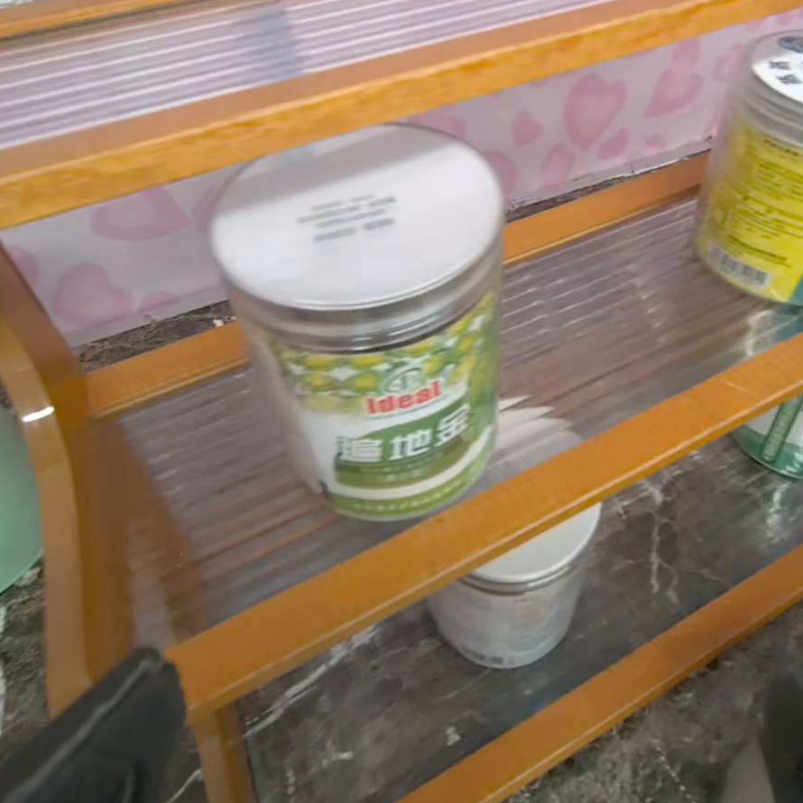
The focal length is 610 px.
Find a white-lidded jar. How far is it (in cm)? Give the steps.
Position in the image: (361, 224)
Endpoints: (255, 365), (499, 284)
Size in the image = √((499 − 255)² + (365 − 284)²) = 257 px
True size ≈ 7.1 cm
Depth = focal length × true size / size in the image = 610 × 7.1 / 257 = 16.9 cm
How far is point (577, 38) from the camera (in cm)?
14.9
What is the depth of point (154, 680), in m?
0.09
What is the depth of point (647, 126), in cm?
64.5
